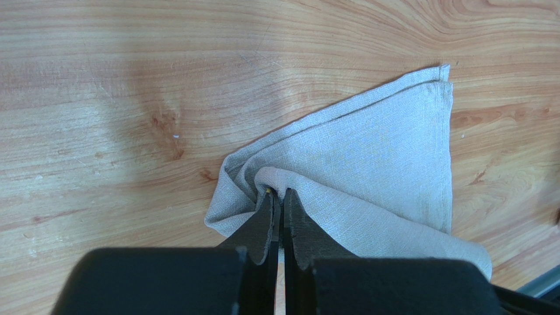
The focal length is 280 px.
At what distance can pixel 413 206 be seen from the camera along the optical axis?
0.771ft

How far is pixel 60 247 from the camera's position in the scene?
0.13 m

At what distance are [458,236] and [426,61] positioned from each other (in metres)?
0.19

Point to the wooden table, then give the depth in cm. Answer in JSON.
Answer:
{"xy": [99, 99], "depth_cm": 12.4}

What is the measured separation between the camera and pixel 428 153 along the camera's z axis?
22.6cm

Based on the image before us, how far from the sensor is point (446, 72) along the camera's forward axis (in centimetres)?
21.0

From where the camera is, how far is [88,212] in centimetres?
13.5

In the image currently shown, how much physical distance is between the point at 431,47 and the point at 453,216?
166 millimetres

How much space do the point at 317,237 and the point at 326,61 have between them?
0.381 feet

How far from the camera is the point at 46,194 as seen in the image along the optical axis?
12.5cm

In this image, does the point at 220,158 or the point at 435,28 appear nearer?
the point at 220,158

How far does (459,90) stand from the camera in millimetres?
225

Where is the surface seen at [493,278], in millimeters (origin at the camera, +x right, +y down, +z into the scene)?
(267, 151, 357)

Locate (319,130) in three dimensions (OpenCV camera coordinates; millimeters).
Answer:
(22, -18, 175)

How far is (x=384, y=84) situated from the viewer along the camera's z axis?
190 mm

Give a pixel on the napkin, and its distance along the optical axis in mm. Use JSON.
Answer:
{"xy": [381, 164], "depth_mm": 207}

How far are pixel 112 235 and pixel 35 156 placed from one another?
0.163 feet

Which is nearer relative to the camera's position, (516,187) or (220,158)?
(220,158)

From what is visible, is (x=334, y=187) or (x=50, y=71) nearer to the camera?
(x=50, y=71)
